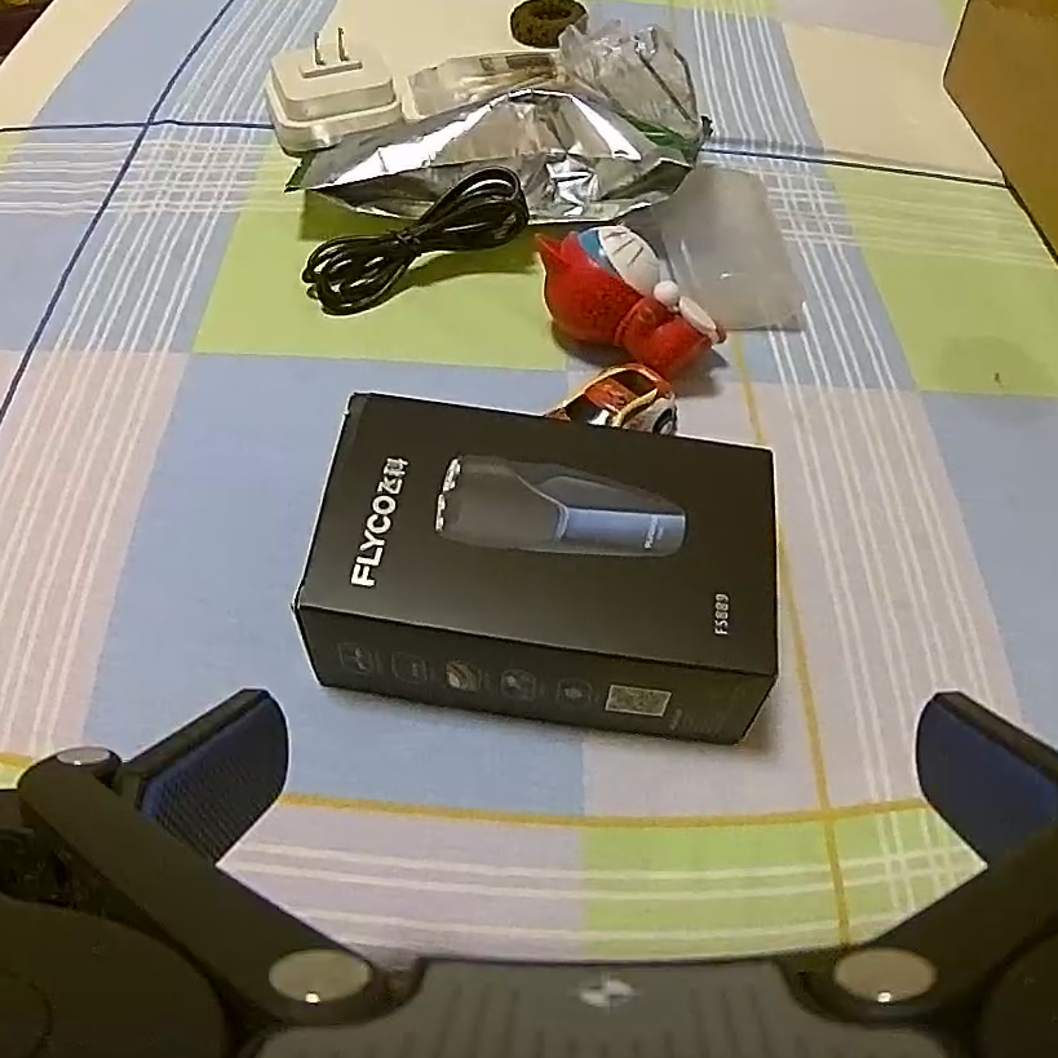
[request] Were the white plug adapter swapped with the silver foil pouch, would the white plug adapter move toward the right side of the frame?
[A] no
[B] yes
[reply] [B]
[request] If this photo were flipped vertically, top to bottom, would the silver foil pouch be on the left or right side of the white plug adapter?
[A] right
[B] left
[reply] [A]
